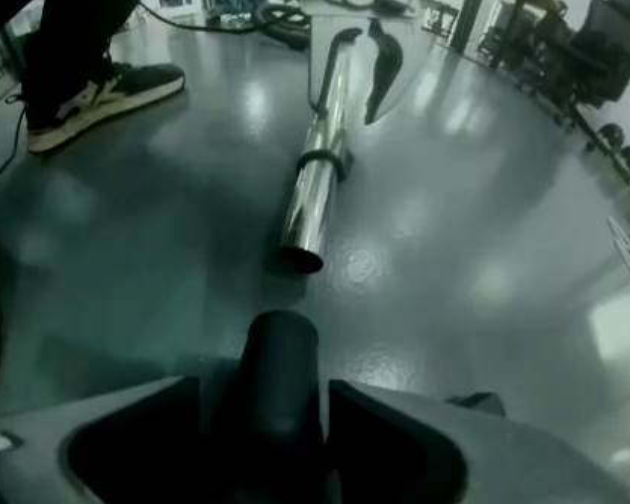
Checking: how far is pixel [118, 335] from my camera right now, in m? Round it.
Pixel [118, 335] sits about 0.12m away.

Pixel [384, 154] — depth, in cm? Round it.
Close to 27cm.

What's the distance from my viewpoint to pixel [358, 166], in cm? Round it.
Roughly 25cm from the viewpoint.

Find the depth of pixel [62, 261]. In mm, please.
136mm, roughly.

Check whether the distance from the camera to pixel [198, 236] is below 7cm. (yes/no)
No

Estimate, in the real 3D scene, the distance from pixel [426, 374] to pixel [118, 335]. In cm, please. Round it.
It comes to 23cm.

